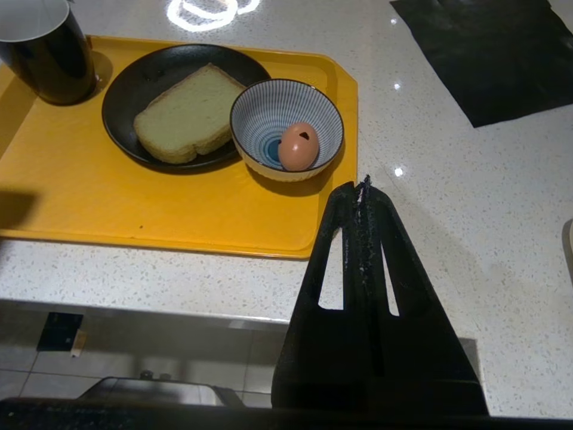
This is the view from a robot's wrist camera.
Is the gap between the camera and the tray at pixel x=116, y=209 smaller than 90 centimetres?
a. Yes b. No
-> a
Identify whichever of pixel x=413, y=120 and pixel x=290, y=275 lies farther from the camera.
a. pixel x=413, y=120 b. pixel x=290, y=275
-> a
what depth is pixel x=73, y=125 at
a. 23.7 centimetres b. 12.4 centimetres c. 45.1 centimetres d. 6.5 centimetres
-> c
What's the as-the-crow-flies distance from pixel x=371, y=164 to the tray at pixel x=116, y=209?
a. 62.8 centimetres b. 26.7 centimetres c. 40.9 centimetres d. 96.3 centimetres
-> b
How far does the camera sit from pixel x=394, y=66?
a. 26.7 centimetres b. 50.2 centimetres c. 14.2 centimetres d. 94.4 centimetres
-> b
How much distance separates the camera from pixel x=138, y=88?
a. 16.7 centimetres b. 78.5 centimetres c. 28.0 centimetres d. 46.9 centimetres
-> d
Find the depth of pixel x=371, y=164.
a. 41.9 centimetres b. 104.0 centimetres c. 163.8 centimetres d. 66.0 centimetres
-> a
